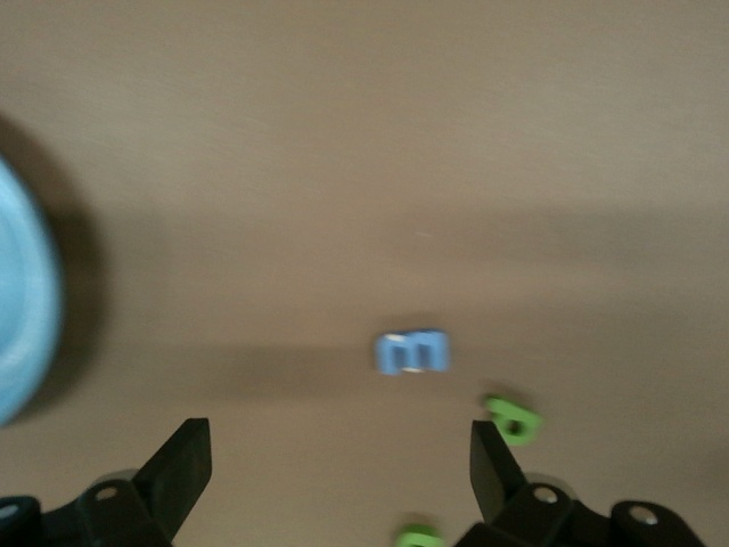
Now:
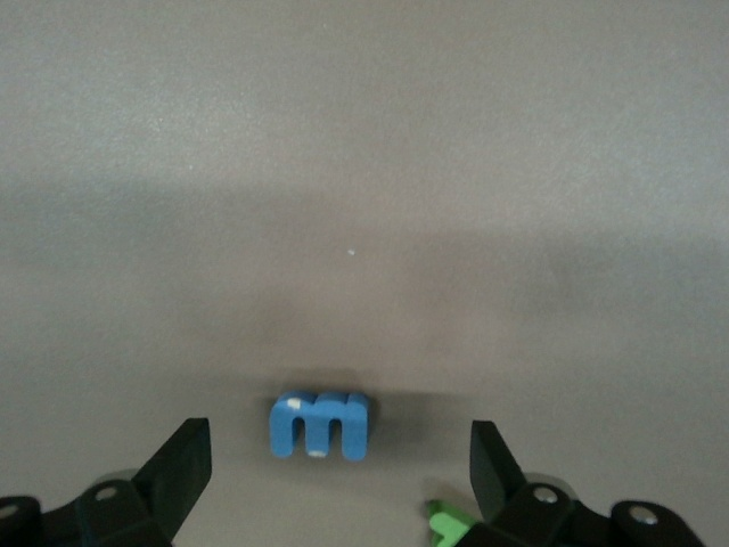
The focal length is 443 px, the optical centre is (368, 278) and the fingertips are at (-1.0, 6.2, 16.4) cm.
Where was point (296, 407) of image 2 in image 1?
[394, 339]
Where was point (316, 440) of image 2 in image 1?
[412, 360]
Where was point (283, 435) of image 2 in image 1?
[387, 360]
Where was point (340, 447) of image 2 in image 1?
[431, 363]
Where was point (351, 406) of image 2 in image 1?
[435, 334]
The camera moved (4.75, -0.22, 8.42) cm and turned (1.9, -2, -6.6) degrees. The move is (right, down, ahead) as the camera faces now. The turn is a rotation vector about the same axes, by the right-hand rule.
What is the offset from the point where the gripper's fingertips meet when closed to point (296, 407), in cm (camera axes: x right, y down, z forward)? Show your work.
In image 1: (394, 339)
Lens distortion: small
With the camera's turn undone = (394, 339) rotated by (-1.9, 2, 6.6) degrees = (402, 358)
Disparity in x = 402 − 296 = 106 px
Pixels from centre = 402 − 368 = 34 px
Depth = (focal length × move right − pixels from centre × move ahead) / disparity = (443 × 4.75 − 34 × 8.42) / 106 = (2104.25 − 286.28) / 106 = 1817.97 / 106 = 17.2 cm
Right of the camera = (x − centre x) × depth / focal length = (296 − 368) × 17.2 / 443 = -2.8 cm
Down from the camera = (y − centre y) × depth / focal length = (407 − 278) × 17.2 / 443 = 5.0 cm
Offset = (right, down, depth) − fingertips = (-2.8, 5.0, 17.2) − (-1.0, 6.2, 16.4) = (-1.8, -1.2, 0.8) cm
Between the fingers? maybe
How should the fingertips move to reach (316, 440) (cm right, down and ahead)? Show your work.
In image 1: (412, 360)
Lens distortion: small
With the camera's turn undone = (412, 360) rotated by (-1.9, 2, 6.6) degrees = (417, 381)
Disparity in x = 417 − 316 = 101 px
Pixels from centre = 417 − 368 = 49 px
Depth = (focal length × move right − pixels from centre × move ahead) / disparity = (443 × 4.75 − 49 × 8.42) / 101 = (2104.25 − 412.58) / 101 = 1691.67 / 101 = 16.7 cm
Right of the camera = (x − centre x) × depth / focal length = (316 − 368) × 16.7 / 443 = -2.0 cm
Down from the camera = (y − centre y) × depth / focal length = (440 − 278) × 16.7 / 443 = 6.1 cm
Offset = (right, down, depth) − fingertips = (-2.0, 6.1, 16.7) − (-1.0, 6.2, 16.4) = (-1.0, -0.1, 0.3) cm
Between the fingers? yes
